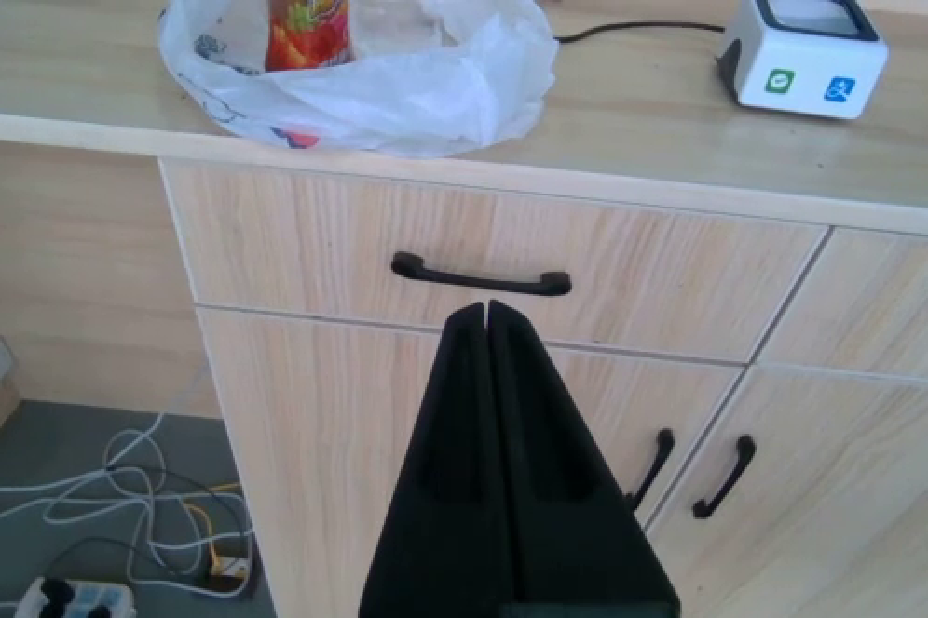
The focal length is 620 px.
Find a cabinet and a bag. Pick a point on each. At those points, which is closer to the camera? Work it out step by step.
Cabinet: pixel (313, 429), depth ≈ 58.4 cm
Bag: pixel (407, 84), depth ≈ 32.1 cm
Depths: 32.1 < 58.4
Closer to the camera: bag
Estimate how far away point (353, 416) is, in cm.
56.8
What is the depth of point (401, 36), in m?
0.528
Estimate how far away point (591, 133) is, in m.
0.434
